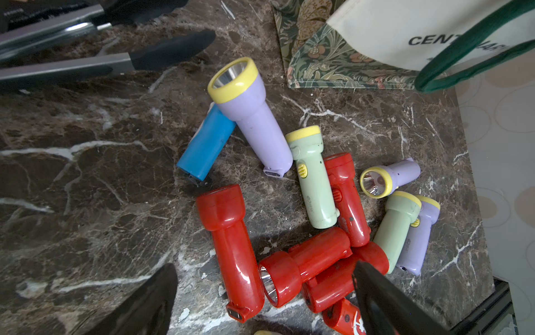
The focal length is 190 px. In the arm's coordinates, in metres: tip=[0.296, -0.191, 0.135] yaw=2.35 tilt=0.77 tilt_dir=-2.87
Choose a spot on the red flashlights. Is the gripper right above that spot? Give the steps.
Red flashlights: at (231, 240)
Where the gripper would land: (223, 241)
Offset right in the image ≈ 0.007 m
Offset up in the image ≈ 0.000 m
Image right, in the arm's axes = (cos(yaw), sin(yaw)) = (cos(2.35), sin(2.35)) = (-0.703, 0.711)
Image up, in the arm's axes = (-sin(yaw), cos(yaw)) = (-0.711, -0.703)
Move = offset right · image right + offset up · image up = 0.007 · (-0.703, 0.711) + 0.000 · (-0.711, -0.703) = (-0.005, 0.005) m
Target = tip + move = (0.296, -0.191) + (-0.005, 0.005) = (0.291, -0.186) m
Distance to move = √((-0.005)² + 0.005²) = 0.007 m
Lined up (within 0.02 m)? 0.007 < 0.02, so yes
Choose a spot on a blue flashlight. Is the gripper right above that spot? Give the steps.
Blue flashlight: at (207, 145)
Where the gripper would land: (223, 241)
Offset right in the image ≈ -0.021 m
Offset up in the image ≈ 0.084 m
Image right, in the arm's axes = (cos(yaw), sin(yaw)) = (cos(2.35), sin(2.35)) = (-0.703, 0.711)
Image up, in the arm's axes = (-sin(yaw), cos(yaw)) = (-0.711, -0.703)
Move = offset right · image right + offset up · image up = -0.021 · (-0.703, 0.711) + 0.084 · (-0.711, -0.703) = (-0.045, -0.074) m
Target = tip + move = (0.296, -0.191) + (-0.045, -0.074) = (0.251, -0.265) m
Distance to move = √((-0.045)² + (-0.074)²) = 0.087 m
Lined up (within 0.02 m)? 0.087 ≥ 0.02, so no
